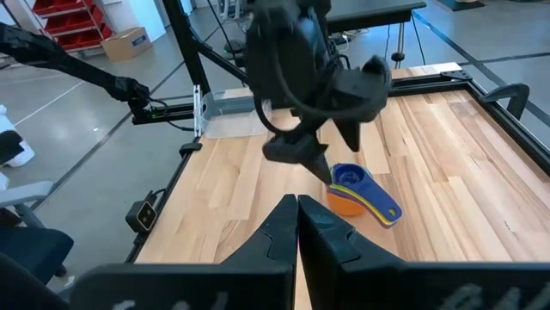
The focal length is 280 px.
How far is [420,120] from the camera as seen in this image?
674 mm

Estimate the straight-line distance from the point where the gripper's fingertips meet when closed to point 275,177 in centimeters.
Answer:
49.4

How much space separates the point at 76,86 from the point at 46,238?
4091 mm

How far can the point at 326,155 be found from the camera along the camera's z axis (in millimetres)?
631

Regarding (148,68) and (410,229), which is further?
(148,68)

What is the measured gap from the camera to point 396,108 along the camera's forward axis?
730mm

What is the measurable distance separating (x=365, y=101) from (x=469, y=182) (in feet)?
1.178

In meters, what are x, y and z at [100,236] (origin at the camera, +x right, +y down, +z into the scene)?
(-1.090, 0.499, 1.750)

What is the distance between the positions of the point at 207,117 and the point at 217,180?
27.3 centimetres

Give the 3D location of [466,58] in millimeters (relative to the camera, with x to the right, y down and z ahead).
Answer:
(2098, -1073, 2988)

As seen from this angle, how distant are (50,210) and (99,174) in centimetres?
41.5

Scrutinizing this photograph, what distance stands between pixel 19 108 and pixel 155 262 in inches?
196.66

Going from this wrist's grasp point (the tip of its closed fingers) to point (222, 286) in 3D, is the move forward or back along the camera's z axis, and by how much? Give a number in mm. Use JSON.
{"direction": "back", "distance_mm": 74}

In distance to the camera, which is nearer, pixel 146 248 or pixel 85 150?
pixel 146 248

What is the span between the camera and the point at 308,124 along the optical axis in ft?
0.978

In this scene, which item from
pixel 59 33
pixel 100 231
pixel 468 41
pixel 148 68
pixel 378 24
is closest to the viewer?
pixel 378 24

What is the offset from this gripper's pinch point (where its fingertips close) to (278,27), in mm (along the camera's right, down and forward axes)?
(-6, -119, 107)

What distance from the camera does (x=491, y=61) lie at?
2842 millimetres

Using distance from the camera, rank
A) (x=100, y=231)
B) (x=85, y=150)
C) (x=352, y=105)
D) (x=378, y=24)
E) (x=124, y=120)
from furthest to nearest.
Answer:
1. (x=124, y=120)
2. (x=85, y=150)
3. (x=100, y=231)
4. (x=378, y=24)
5. (x=352, y=105)

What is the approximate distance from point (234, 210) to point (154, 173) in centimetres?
184.1

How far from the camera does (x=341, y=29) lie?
1.058 metres

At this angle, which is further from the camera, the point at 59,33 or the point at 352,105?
the point at 59,33

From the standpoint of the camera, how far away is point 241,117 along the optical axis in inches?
32.61

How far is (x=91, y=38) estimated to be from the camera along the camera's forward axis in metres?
5.231

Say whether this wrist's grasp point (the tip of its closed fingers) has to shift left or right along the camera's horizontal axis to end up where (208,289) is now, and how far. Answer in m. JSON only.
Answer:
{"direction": "left", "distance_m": 0.019}

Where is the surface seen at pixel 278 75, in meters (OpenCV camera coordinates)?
(0.005, -0.068, 0.233)

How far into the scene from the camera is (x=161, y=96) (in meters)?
3.388
